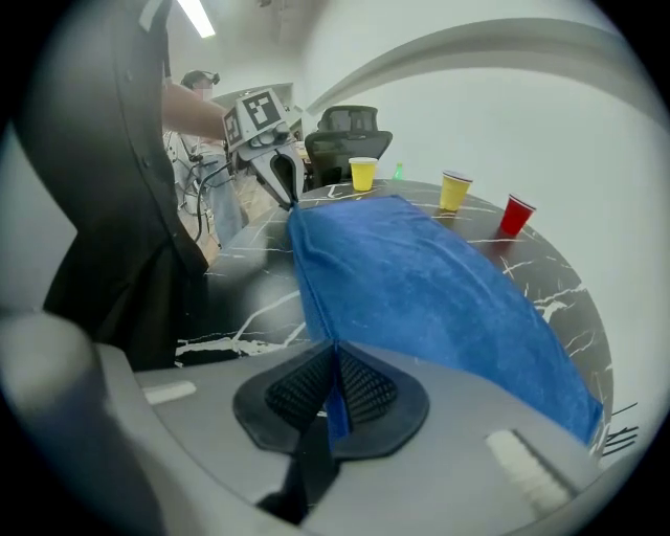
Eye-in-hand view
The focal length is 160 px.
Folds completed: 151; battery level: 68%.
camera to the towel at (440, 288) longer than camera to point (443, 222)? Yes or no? no
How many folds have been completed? 151 folds have been completed.
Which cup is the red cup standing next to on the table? The red cup is next to a yellow cup.
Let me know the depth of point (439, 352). about 0.115 m
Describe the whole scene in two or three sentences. Two grippers hold a blue cloth spread over a dark, marble-patterned table, with a person in dark clothing standing on the left. Two yellow cups and a red cup stand on the far side of the table. A black chair and another person are visible in the background of the white-walled room.
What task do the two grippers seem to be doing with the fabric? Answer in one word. Folding
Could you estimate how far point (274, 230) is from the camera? about 0.275 m
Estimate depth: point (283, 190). about 0.251 m
